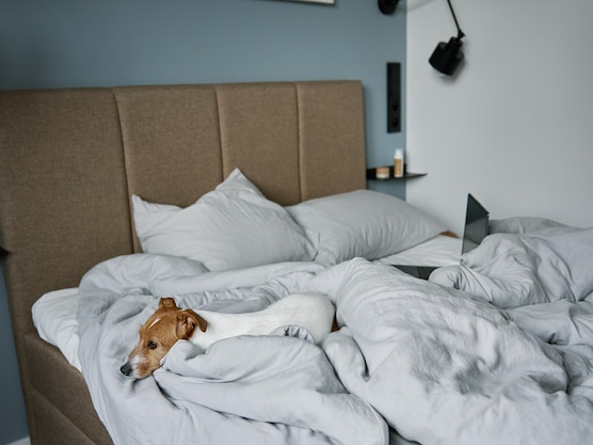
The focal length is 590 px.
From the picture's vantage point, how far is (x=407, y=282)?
54.9 inches

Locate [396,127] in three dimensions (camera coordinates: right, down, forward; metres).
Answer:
(0.54, -0.51, 3.20)

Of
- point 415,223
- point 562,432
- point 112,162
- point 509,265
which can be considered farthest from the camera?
point 415,223

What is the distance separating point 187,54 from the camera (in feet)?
7.81

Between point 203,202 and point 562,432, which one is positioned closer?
point 562,432

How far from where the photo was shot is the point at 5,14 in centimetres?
194

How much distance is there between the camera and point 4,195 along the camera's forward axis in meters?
1.90

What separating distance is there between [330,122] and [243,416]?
1.85 m

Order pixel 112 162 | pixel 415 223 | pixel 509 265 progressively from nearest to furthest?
pixel 509 265 < pixel 112 162 < pixel 415 223

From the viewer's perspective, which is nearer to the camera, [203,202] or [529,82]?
[203,202]

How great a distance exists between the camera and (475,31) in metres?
2.87

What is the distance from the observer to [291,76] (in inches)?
108

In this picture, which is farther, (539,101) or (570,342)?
(539,101)

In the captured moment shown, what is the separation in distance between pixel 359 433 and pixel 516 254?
3.12ft

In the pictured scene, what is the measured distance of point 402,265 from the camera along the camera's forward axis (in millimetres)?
2203

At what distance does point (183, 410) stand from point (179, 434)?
0.16 feet

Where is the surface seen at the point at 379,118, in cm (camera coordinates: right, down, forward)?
(44, -55, 314)

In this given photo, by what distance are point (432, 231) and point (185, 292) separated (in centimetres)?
130

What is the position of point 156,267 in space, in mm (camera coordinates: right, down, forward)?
(-456, 146, 1905)

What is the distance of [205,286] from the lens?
1785mm

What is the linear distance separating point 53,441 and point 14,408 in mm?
285

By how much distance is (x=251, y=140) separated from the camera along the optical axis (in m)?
2.51

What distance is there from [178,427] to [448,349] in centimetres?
57
